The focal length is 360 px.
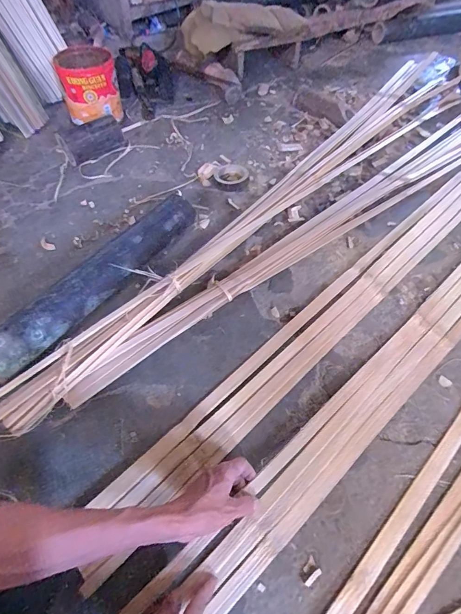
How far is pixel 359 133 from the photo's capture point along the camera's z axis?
3.170 ft

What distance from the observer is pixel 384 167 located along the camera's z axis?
95.3 cm

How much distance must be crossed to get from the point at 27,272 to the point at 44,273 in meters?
0.03

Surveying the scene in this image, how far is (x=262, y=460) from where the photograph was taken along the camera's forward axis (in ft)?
1.74

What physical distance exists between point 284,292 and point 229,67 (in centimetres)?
82.2

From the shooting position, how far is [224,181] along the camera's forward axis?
0.89m

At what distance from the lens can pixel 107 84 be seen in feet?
3.10

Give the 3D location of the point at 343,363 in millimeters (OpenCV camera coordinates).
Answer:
(198, 98, 643)

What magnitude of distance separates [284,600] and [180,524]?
178mm

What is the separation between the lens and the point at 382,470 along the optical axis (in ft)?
1.79

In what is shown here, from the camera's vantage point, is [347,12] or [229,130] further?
[347,12]

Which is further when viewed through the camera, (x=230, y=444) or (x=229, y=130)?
(x=229, y=130)

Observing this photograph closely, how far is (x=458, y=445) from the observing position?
56.5 cm

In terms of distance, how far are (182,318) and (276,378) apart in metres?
0.20

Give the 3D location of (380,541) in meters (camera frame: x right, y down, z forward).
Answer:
(0.199, 0.311, 0.492)

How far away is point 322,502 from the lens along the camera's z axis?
0.52 m

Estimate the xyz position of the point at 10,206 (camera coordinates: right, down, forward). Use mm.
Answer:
(-509, -233, 833)

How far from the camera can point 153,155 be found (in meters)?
0.96

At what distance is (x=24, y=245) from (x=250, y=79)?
3.052 ft

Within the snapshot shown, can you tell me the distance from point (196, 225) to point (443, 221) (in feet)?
1.86

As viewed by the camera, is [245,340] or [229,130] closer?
[245,340]

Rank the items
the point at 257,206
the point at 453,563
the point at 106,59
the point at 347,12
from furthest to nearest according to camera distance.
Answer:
1. the point at 347,12
2. the point at 106,59
3. the point at 257,206
4. the point at 453,563

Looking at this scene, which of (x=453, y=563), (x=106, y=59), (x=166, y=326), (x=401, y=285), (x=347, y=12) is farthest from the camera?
(x=347, y=12)
